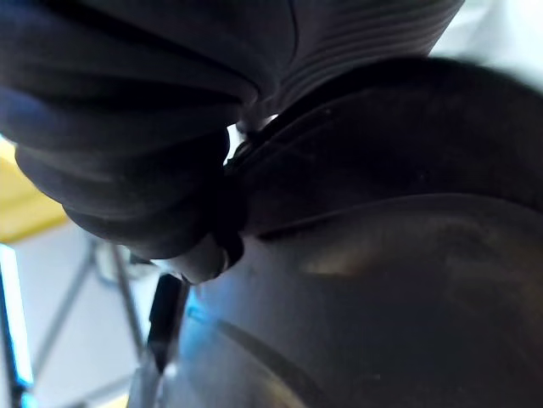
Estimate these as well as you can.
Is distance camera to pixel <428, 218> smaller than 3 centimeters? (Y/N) N
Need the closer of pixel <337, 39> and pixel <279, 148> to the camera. pixel <337, 39>
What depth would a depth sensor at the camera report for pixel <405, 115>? 8.1 centimeters
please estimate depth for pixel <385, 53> 6.2 centimeters
